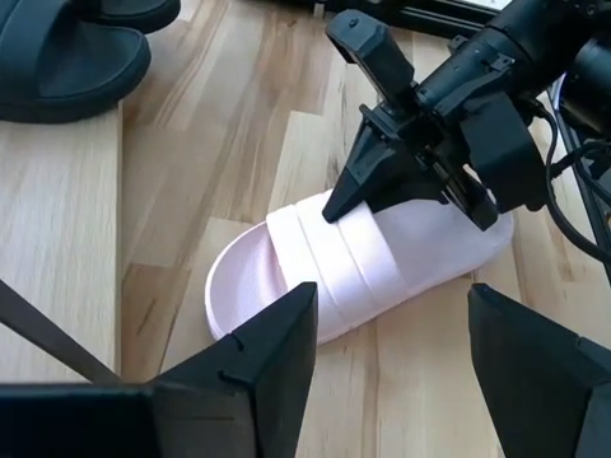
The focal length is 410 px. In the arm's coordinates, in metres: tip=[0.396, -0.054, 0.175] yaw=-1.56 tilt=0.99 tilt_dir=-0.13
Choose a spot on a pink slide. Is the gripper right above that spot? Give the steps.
Pink slide: at (374, 258)
Spot straight below the gripper: (319, 436)
Error right in the image ≈ 0.023 m
Error up in the image ≈ 0.095 m
Image right, in the arm's axes = (cos(yaw), sin(yaw)) = (cos(-1.56), sin(-1.56)) = (0.011, -1.000)
Image up, in the arm's axes = (-sin(yaw), cos(yaw)) = (1.000, 0.011)
Move = error right · image right + error up · image up = 0.023 · (0.011, -1.000) + 0.095 · (1.000, 0.011) = (0.095, -0.022) m
Goal = tip + move = (0.396, -0.054) + (0.095, -0.022) = (0.491, -0.076) m
Length of the move = √(0.095² + (-0.022)²) = 0.098 m
Lined up (within 0.02 m)? 0.098 ≥ 0.02, so no
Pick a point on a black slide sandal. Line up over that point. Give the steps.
Black slide sandal: at (46, 68)
Spot straight below the gripper: (319, 436)
Error right in the image ≈ -0.215 m
Error up in the image ≈ 0.215 m
Image right, in the arm's axes = (cos(yaw), sin(yaw)) = (cos(-1.56), sin(-1.56)) = (0.011, -1.000)
Image up, in the arm's axes = (-sin(yaw), cos(yaw)) = (1.000, 0.011)
Move = error right · image right + error up · image up = -0.215 · (0.011, -1.000) + 0.215 · (1.000, 0.011) = (0.213, 0.217) m
Goal = tip + move = (0.396, -0.054) + (0.213, 0.217) = (0.609, 0.163) m
Length of the move = √(0.213² + 0.217²) = 0.304 m
Lined up before moving (within 0.02 m)? 0.304 ≥ 0.02, so no
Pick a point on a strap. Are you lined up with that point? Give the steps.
Strap: at (0, 27)
Spot straight below the gripper: (319, 436)
Error right in the image ≈ -0.242 m
Error up in the image ≈ 0.228 m
Image right, in the arm's axes = (cos(yaw), sin(yaw)) = (cos(-1.56), sin(-1.56)) = (0.011, -1.000)
Image up, in the arm's axes = (-sin(yaw), cos(yaw)) = (1.000, 0.011)
Move = error right · image right + error up · image up = -0.242 · (0.011, -1.000) + 0.228 · (1.000, 0.011) = (0.225, 0.245) m
Goal = tip + move = (0.396, -0.054) + (0.225, 0.245) = (0.621, 0.191) m
Length of the move = √(0.225² + 0.245²) = 0.333 m
Lined up (within 0.02 m)? 0.333 ≥ 0.02, so no
